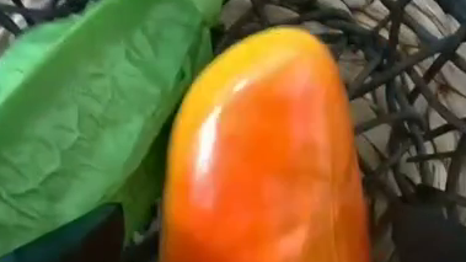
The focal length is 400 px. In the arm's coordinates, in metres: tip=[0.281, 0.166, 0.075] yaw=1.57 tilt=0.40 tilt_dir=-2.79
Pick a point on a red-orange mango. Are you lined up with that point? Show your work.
Red-orange mango: at (272, 197)
Going straight down, the gripper lands at: (261, 220)
Offset right in the image ≈ 0.003 m
Offset up in the image ≈ 0.007 m
Image right, in the arm's axes = (cos(yaw), sin(yaw)) = (cos(1.57), sin(1.57)) = (0.001, 1.000)
Image up, in the arm's axes = (-sin(yaw), cos(yaw)) = (-1.000, 0.001)
Move = offset right × image right + offset up × image up = 0.003 × (0.001, 1.000) + 0.007 × (-1.000, 0.001) = (-0.007, 0.003) m
Target = tip + move = (0.281, 0.166) + (-0.007, 0.003) = (0.274, 0.169) m
Distance to move = √((-0.007)² + 0.003²) = 0.008 m
Lined up (within 0.02 m)? 0.008 < 0.02, so yes
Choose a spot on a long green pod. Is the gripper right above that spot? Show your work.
Long green pod: at (49, 137)
Going straight down, the gripper lands at: (261, 220)
Offset right in the image ≈ -0.054 m
Offset up in the image ≈ 0.023 m
Image right, in the arm's axes = (cos(yaw), sin(yaw)) = (cos(1.57), sin(1.57)) = (0.001, 1.000)
Image up, in the arm's axes = (-sin(yaw), cos(yaw)) = (-1.000, 0.001)
Move = offset right × image right + offset up × image up = -0.054 × (0.001, 1.000) + 0.023 × (-1.000, 0.001) = (-0.023, -0.054) m
Target = tip + move = (0.281, 0.166) + (-0.023, -0.054) = (0.258, 0.112) m
Distance to move = √((-0.023)² + (-0.054)²) = 0.059 m
Lined up (within 0.02 m)? 0.059 ≥ 0.02, so no
